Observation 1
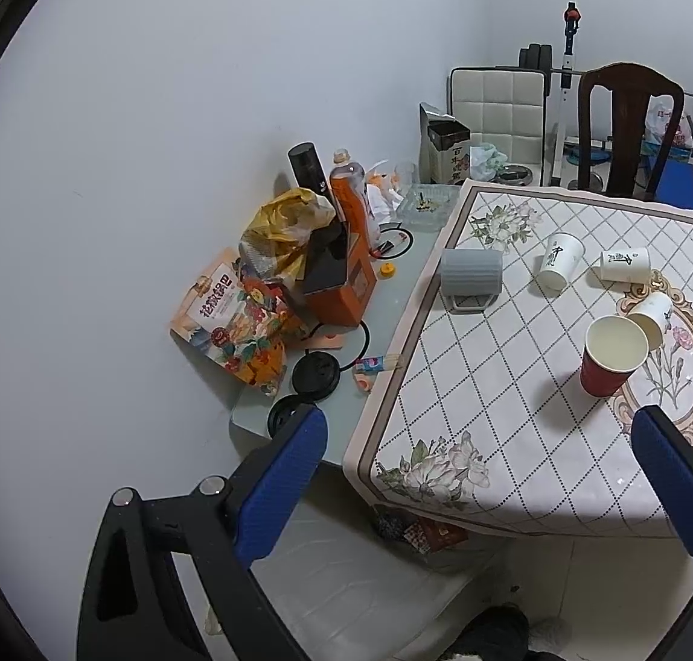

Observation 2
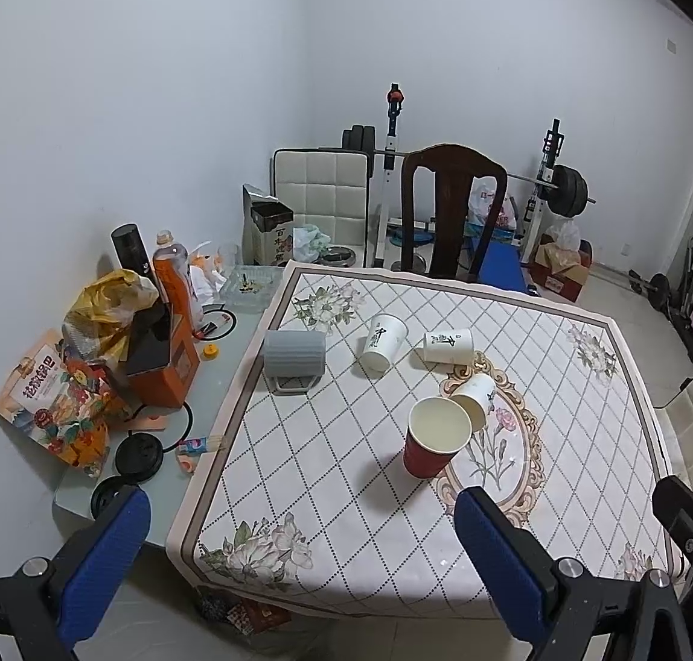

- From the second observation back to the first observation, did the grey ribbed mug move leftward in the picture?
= no
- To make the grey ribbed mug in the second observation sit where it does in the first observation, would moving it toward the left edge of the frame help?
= no
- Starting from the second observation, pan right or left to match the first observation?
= left
